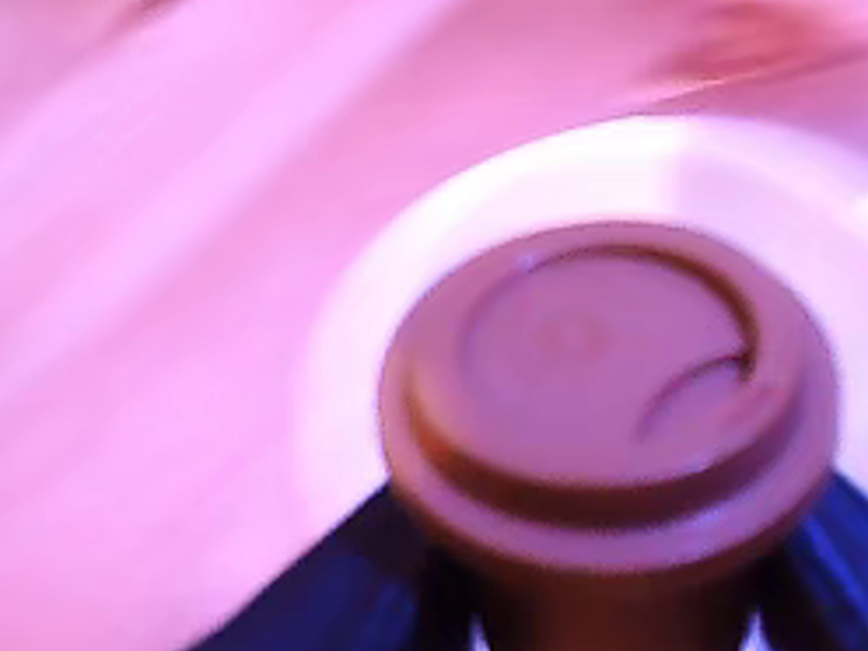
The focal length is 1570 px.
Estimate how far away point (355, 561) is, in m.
0.101
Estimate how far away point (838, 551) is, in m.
0.101
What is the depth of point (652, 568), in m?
0.090
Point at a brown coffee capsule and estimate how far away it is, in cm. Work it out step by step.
Pixel: (607, 404)
Opposite edges: (463, 556), (825, 349)
Span in the image = √((825 - 463)² + (556 - 349)²) = 417 px
Real span ≈ 2.7 cm
Depth = focal length · real span / span in the image = 1570 · 2.7 / 417 = 10.2 cm
